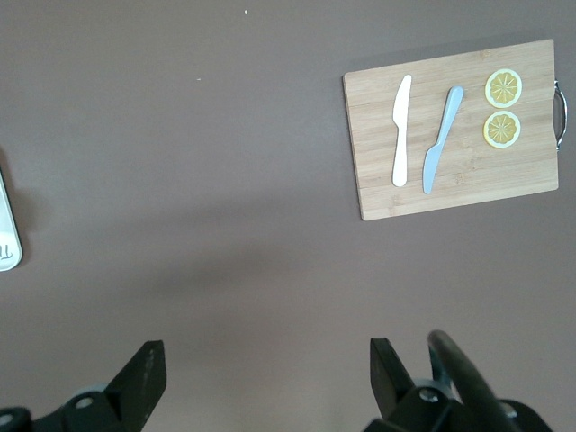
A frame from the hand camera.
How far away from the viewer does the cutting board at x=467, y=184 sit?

22.4 in

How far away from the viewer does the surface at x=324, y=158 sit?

22.5 in

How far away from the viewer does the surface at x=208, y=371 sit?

24.9 in

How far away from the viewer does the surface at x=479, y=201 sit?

22.7 in

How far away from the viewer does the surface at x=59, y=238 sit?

23.3 in

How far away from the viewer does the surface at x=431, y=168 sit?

22.2 in

